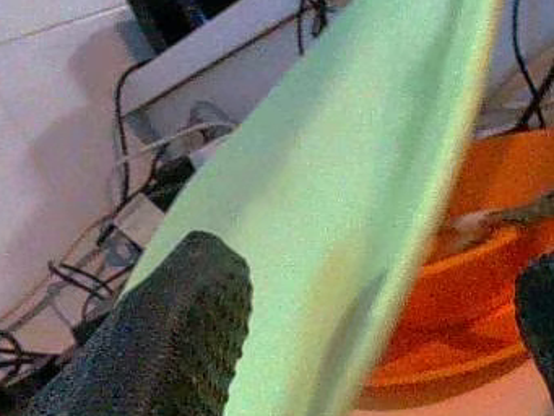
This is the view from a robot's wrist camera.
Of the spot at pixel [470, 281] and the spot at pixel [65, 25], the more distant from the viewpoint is the spot at pixel [65, 25].
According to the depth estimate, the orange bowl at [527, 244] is 298 millimetres from the camera.
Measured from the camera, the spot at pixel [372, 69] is 187 millimetres away.
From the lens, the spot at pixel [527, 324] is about 99 millimetres away.
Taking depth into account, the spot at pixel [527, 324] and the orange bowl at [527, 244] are 213 millimetres apart.
